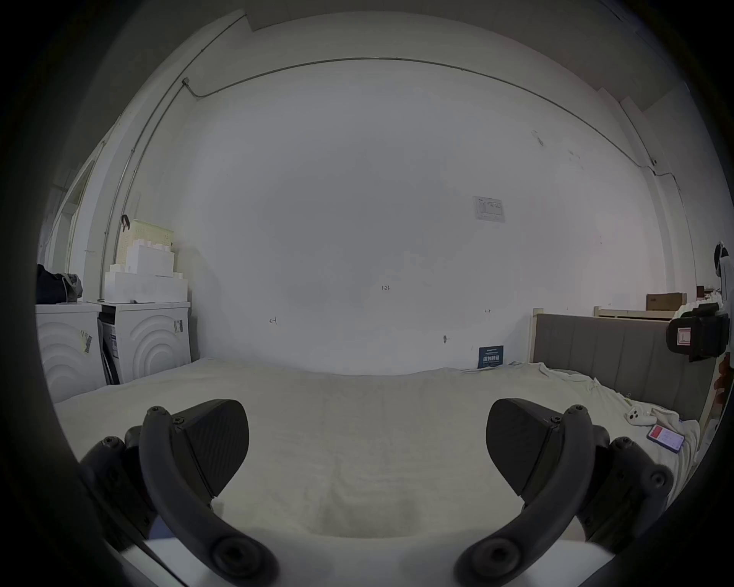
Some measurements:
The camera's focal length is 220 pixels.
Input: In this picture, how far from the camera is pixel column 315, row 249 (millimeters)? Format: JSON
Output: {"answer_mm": 1191}
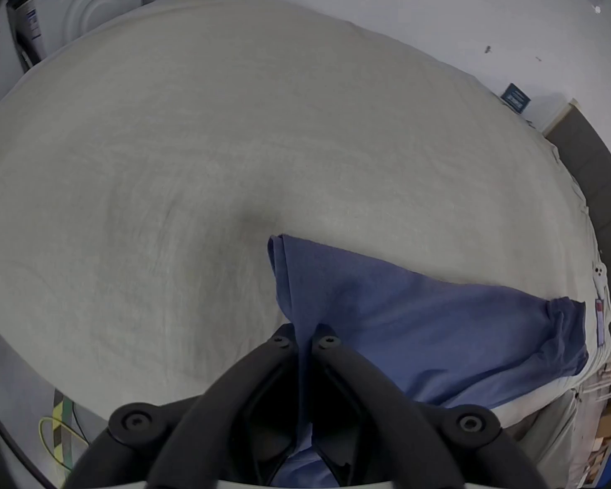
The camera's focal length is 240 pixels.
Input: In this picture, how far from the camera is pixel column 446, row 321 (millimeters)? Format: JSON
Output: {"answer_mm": 212}
